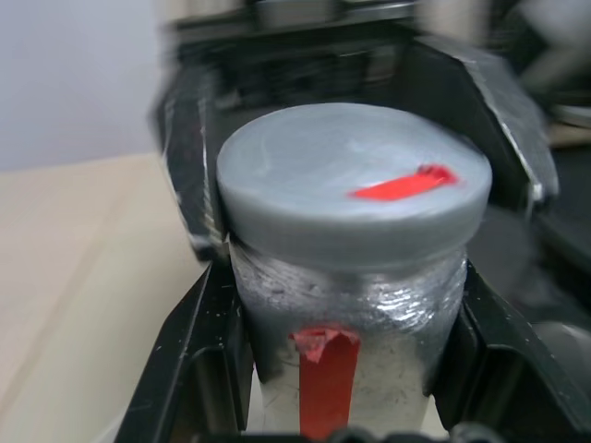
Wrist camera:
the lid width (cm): 4
